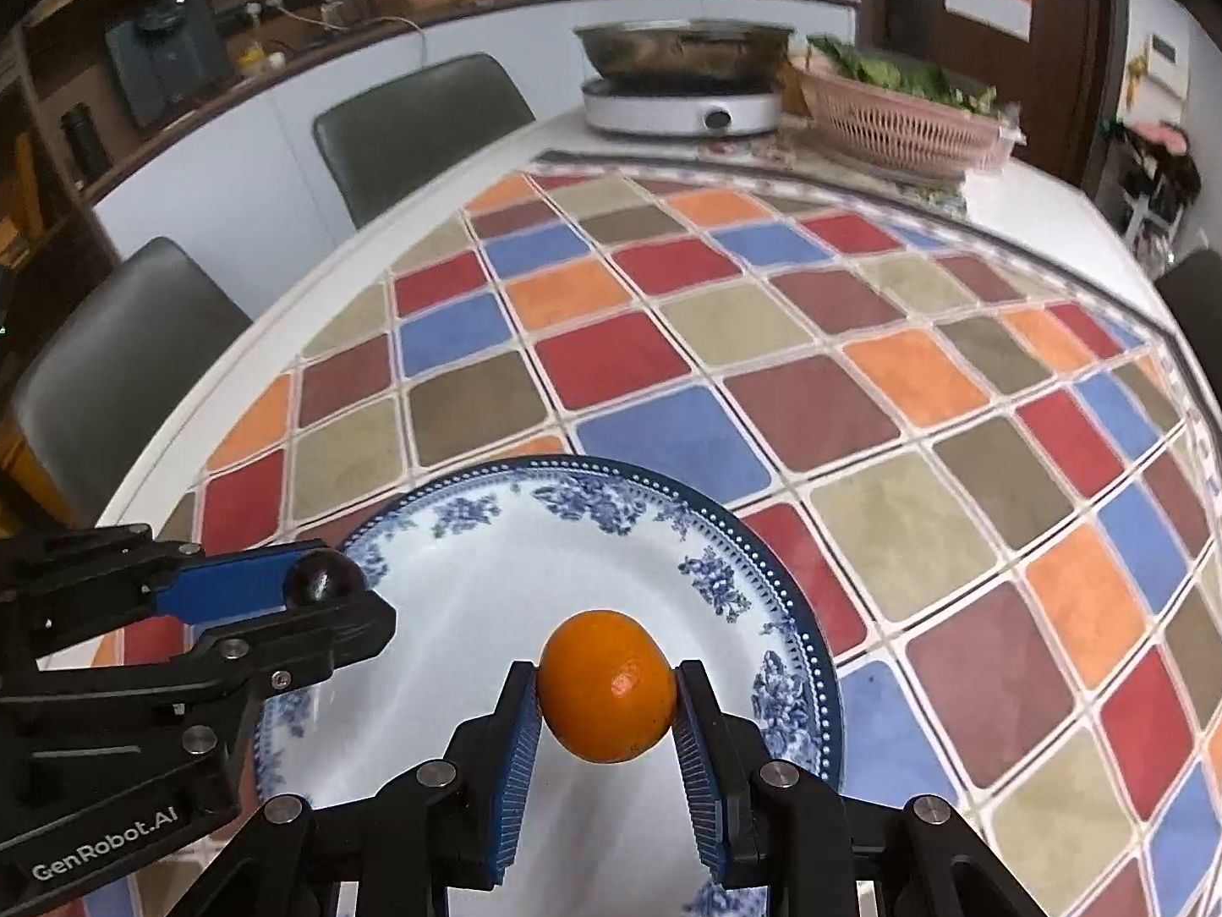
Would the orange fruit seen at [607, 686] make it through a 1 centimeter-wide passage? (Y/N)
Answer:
N
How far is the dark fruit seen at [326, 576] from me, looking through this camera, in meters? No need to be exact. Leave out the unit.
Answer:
0.14
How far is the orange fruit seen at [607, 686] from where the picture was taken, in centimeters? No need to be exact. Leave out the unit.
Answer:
10
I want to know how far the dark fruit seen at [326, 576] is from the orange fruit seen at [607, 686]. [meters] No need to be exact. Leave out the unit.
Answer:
0.09
